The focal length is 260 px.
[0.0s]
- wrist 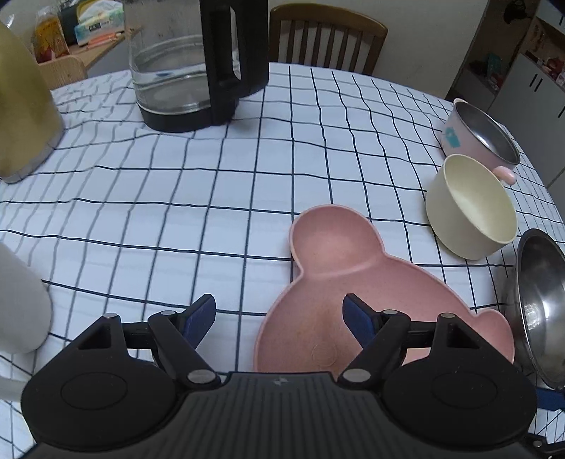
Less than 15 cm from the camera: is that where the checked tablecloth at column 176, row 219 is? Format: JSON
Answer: {"estimate": false}
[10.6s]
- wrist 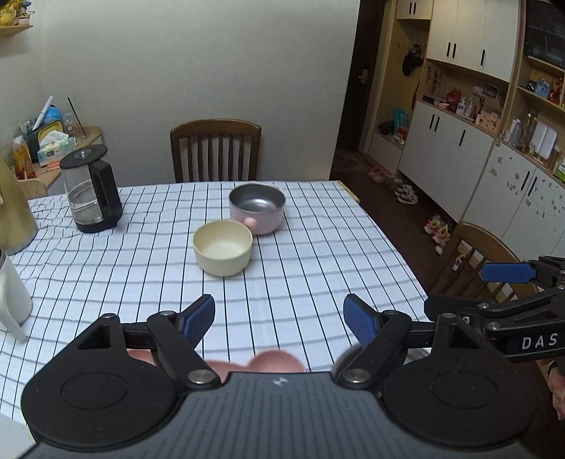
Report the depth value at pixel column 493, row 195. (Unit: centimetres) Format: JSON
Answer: {"estimate_cm": 145}
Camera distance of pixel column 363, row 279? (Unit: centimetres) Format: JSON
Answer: {"estimate_cm": 50}
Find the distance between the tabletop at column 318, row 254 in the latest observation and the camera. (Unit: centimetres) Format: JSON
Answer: {"estimate_cm": 54}
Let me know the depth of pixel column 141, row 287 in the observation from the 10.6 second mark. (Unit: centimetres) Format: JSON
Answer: {"estimate_cm": 42}
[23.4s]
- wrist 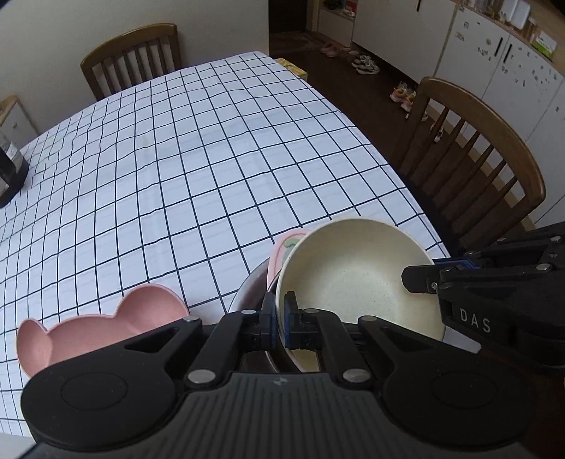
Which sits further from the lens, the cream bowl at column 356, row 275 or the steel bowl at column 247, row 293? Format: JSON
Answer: {"estimate": "steel bowl"}
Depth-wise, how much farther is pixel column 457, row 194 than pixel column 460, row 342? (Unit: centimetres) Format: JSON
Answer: {"estimate_cm": 44}
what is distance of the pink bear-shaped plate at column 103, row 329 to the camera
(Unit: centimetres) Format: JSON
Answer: {"estimate_cm": 19}
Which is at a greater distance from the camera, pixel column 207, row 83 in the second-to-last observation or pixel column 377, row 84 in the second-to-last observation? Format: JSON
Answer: {"estimate": "pixel column 377, row 84 in the second-to-last observation"}
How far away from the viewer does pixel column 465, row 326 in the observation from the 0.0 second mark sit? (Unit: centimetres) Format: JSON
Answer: {"estimate_cm": 8}
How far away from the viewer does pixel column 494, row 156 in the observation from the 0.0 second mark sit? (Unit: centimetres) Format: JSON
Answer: {"estimate_cm": 23}
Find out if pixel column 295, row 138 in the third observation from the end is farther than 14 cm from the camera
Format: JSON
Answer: {"estimate": true}
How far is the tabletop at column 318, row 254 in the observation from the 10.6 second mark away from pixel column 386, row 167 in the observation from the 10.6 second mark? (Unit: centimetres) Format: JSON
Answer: {"estimate_cm": 259}
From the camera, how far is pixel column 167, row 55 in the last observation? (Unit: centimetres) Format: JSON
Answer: {"estimate_cm": 90}
